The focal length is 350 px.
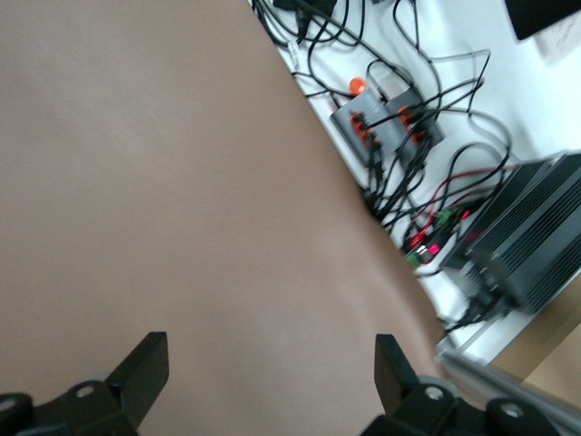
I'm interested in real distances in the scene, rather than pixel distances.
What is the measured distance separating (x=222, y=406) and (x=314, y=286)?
203 mm

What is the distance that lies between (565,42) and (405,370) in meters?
0.759

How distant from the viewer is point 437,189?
0.562 m

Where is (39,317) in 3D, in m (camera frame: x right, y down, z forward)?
(-0.296, 0.111, 0.406)

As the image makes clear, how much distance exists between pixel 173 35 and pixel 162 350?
0.419 metres

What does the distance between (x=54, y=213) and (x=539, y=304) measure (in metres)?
0.636

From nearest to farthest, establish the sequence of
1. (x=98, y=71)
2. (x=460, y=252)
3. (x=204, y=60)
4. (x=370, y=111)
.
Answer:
(x=98, y=71) → (x=204, y=60) → (x=370, y=111) → (x=460, y=252)

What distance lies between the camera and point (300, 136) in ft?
1.606

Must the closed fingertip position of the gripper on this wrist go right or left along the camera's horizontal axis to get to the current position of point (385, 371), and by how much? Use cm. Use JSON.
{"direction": "right", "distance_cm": 4.5}

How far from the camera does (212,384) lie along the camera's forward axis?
18.35 inches

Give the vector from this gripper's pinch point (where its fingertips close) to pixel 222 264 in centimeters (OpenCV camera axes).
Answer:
(-8.2, -0.6, 30.0)

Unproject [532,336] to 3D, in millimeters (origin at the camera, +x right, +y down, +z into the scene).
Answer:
(423, 203, 616)

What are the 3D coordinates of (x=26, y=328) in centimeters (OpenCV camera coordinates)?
(-30.8, 12.3, 40.3)

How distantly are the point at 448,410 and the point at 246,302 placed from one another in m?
0.398

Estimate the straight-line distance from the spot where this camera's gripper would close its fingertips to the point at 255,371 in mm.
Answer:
352

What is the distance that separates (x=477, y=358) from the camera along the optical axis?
1.992 feet

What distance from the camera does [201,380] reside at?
0.461 metres

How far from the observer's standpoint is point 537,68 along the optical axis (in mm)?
603

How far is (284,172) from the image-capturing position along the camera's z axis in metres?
0.486

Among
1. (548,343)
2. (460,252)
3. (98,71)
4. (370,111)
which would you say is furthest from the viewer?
(548,343)

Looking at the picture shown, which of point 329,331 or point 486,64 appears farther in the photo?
point 486,64

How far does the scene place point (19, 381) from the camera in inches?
15.86

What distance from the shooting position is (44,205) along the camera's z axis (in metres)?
0.402

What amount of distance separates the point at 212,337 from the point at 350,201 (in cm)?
26.9

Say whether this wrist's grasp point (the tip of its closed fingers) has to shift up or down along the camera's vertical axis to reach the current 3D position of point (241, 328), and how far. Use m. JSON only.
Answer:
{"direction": "down", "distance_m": 0.082}

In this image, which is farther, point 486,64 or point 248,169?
point 486,64

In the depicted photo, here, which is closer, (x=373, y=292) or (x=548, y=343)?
(x=373, y=292)
